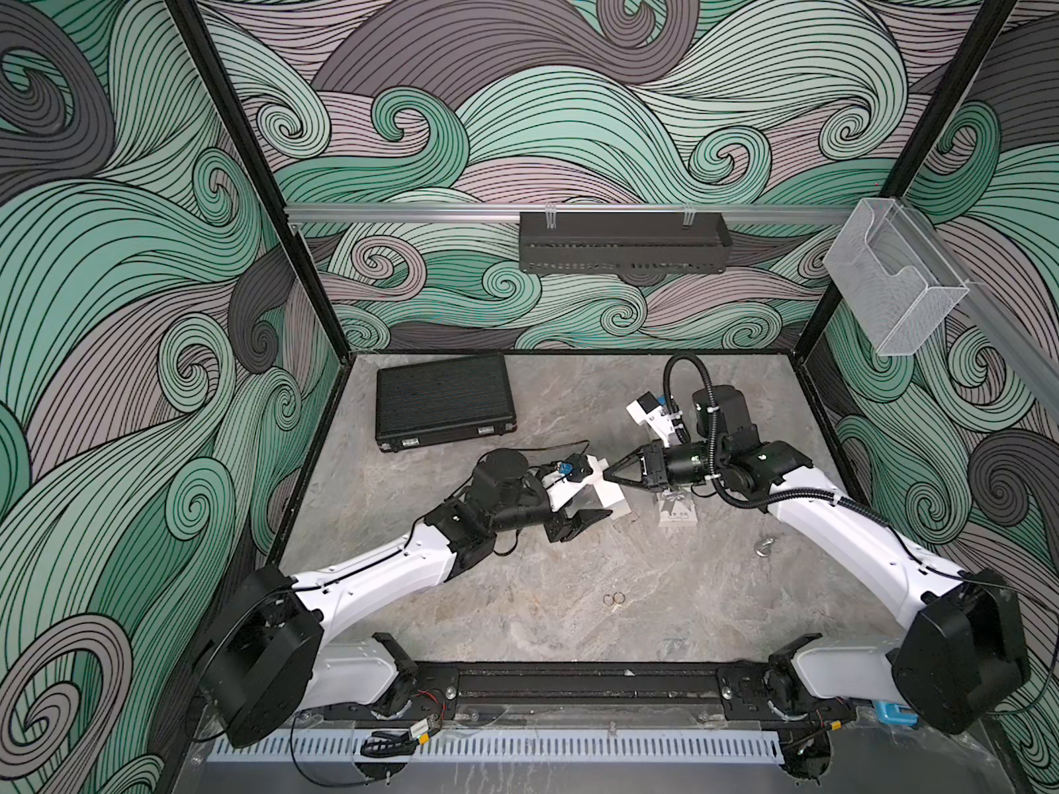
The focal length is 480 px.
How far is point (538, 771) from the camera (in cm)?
68.9
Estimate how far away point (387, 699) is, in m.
0.642
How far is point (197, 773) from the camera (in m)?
0.690
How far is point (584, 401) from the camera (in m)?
1.141
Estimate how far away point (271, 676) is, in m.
0.405
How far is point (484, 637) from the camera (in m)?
0.807
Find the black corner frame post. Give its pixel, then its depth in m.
(303, 258), 1.043 m
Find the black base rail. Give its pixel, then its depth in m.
(561, 690), 0.763 m
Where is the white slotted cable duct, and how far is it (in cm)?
(278, 746), 70.8 cm
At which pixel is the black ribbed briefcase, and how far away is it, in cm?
(431, 402), 104.8 cm
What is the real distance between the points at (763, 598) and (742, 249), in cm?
70.9
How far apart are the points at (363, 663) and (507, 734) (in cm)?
27.9
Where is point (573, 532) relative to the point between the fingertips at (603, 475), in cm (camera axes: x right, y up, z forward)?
-4.9, -7.6, -4.2
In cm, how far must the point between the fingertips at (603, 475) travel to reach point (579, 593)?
25.9
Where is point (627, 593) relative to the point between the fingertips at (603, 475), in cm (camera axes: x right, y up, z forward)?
5.5, -23.0, 11.5
